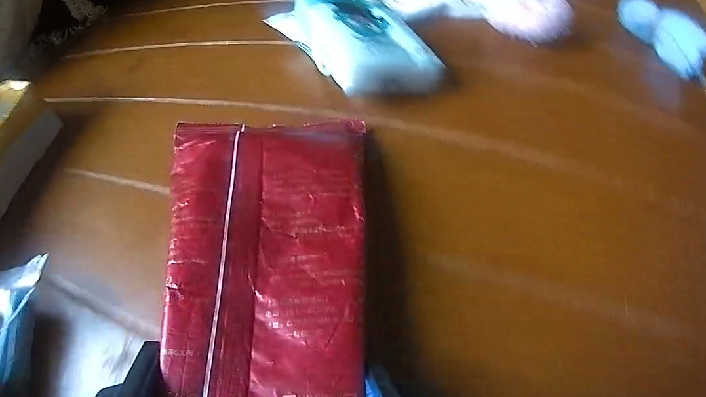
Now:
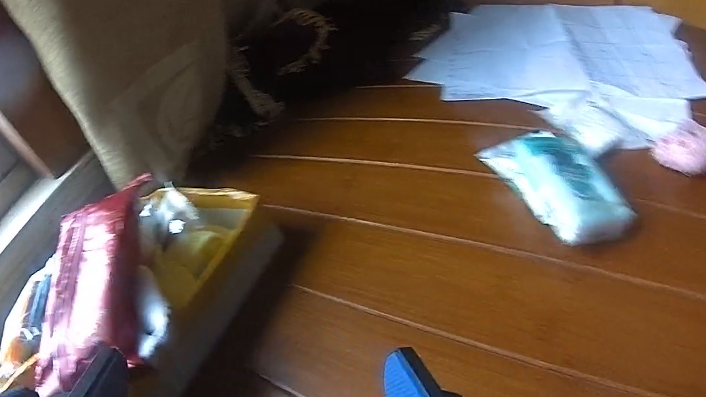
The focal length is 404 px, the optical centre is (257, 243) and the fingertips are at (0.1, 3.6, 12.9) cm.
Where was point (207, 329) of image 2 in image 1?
out of view
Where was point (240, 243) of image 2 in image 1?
[5, 129]
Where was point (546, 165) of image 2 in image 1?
[322, 12]
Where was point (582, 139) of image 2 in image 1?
[397, 5]
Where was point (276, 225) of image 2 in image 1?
[56, 113]
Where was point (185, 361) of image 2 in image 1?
out of view
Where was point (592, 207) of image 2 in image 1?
[377, 50]
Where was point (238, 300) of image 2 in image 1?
[11, 189]
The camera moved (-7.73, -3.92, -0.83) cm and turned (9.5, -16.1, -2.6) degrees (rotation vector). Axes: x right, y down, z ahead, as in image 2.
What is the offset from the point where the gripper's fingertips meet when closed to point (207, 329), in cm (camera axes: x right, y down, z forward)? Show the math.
Match in image 1: out of view, so can't triangulate
Estimated depth ~ 25.5 cm
Right of the camera ~ -3.2 cm
Down from the camera ~ 5.6 cm
Offset = (right, down, depth) - fingertips = (-3.2, 5.6, 25.5) - (0.1, 3.6, 12.9) = (-3.3, 2.0, 12.6) cm
Is that point where the fingertips would close? no
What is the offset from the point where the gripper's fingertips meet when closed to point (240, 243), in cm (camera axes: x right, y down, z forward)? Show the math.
Match in image 1: (5, 129)
Lens distortion: too large to triangulate
Estimated depth ~ 26.8 cm
Right of the camera = (x - centre x) * depth / focal length = (240 - 257) * 26.8 / 404 = -1.1 cm
Down from the camera = (y - centre y) * depth / focal length = (243 - 243) * 26.8 / 404 = 0.0 cm
Offset = (right, down, depth) - fingertips = (-1.1, 0.0, 26.8) - (0.1, 3.6, 12.9) = (-1.2, -3.6, 13.9) cm
Is that point where the fingertips would close? no
